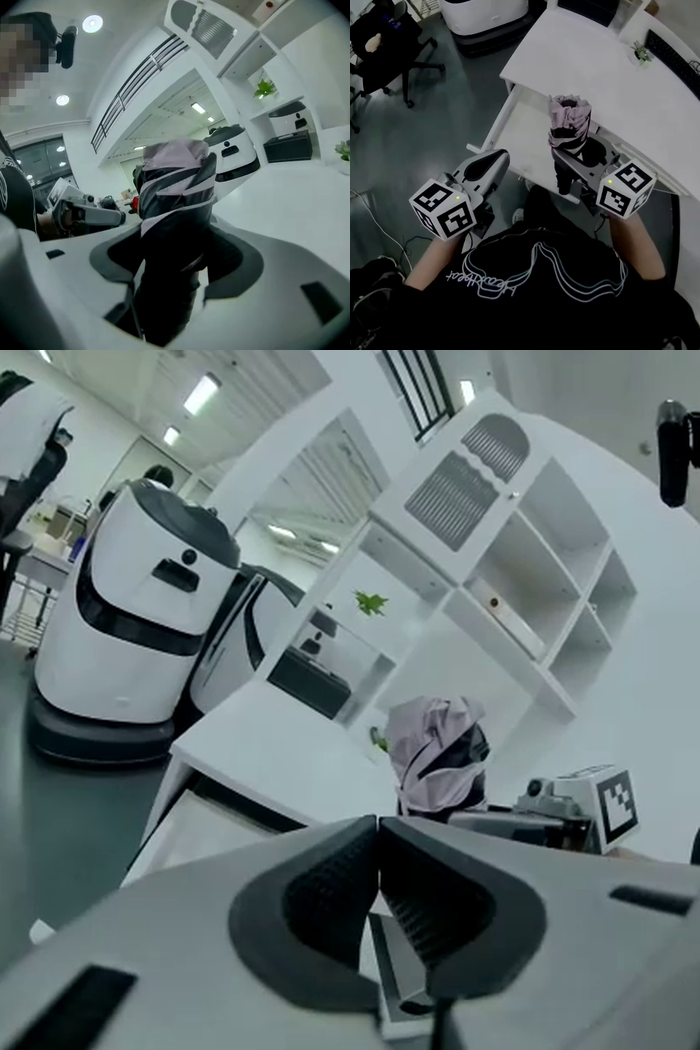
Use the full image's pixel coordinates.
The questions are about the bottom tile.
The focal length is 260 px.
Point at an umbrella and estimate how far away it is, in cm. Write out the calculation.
Pixel: (438, 751)
Edges: (428, 696), (450, 815)
Apparent size = sqrt((450 - 428)**2 + (815 - 696)**2) = 121 px
True size ~ 9.8 cm
Distance = focal length * true size / apparent size = 260 * 9.8 / 121 = 21.1 cm
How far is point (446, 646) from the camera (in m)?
1.133
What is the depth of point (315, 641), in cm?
141.5
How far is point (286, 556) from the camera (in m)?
5.261
